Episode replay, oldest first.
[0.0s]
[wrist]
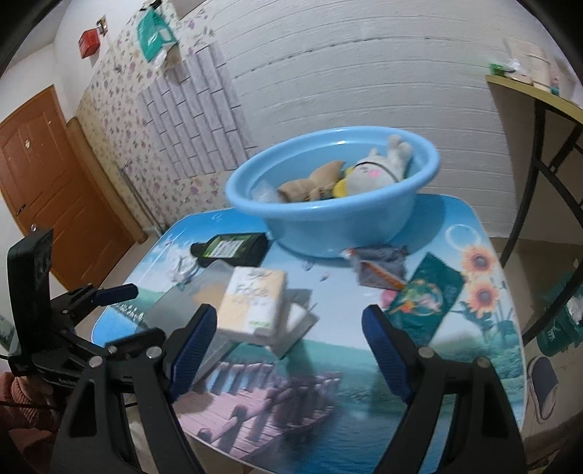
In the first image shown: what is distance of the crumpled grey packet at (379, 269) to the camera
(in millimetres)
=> approx. 185 mm
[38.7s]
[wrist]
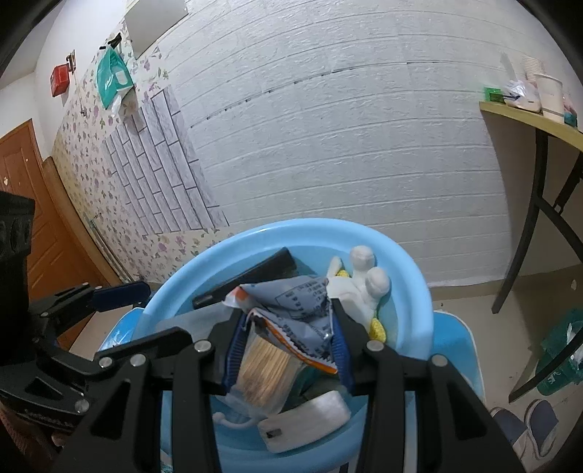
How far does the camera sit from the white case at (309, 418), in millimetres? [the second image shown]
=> approx. 90 mm
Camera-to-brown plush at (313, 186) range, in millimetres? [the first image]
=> approx. 318 mm
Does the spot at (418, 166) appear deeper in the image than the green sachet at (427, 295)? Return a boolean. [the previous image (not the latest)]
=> true
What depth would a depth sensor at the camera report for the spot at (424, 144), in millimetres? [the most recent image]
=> approx. 466 mm
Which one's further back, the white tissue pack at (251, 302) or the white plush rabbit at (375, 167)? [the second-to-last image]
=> the white plush rabbit
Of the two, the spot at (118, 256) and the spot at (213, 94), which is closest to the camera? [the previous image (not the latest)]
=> the spot at (213, 94)
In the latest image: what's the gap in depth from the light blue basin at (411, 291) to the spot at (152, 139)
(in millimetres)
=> approx. 553 mm
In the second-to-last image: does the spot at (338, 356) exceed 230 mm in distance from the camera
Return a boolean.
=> false
